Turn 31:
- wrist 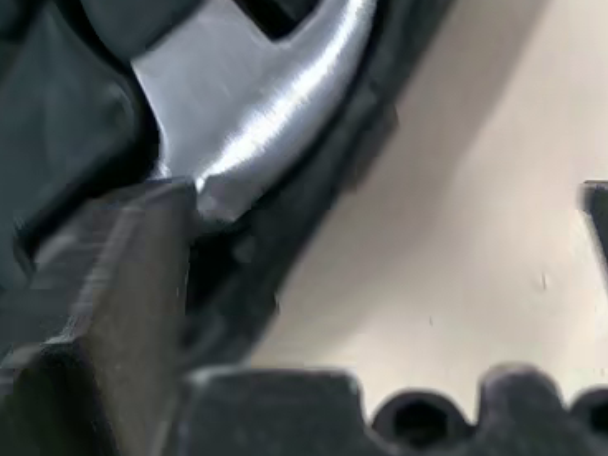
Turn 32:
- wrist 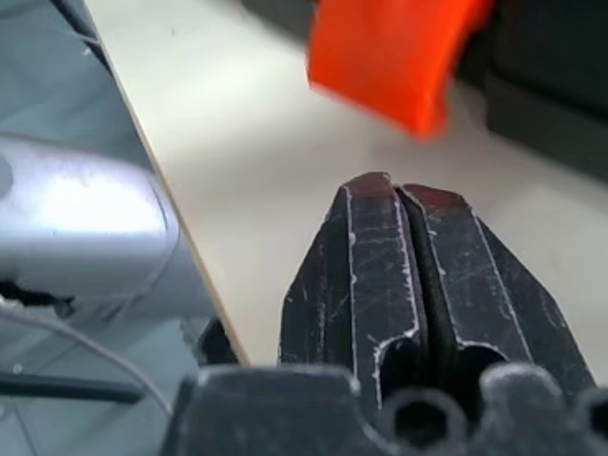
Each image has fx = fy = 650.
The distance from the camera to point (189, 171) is 0.178 meters.
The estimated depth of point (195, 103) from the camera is 0.187 meters.
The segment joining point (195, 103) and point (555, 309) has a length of 0.139 meters.
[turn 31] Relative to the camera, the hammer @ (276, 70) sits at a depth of 0.110 meters.
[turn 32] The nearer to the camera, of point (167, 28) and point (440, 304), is point (440, 304).
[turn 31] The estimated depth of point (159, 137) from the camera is 0.119 meters.
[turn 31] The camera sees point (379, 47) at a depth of 0.110 meters.
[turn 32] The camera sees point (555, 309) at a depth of 0.068 meters.
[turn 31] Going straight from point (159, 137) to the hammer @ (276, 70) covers 0.026 meters.
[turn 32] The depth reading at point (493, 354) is 0.062 meters.
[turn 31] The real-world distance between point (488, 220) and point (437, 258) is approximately 0.013 meters.
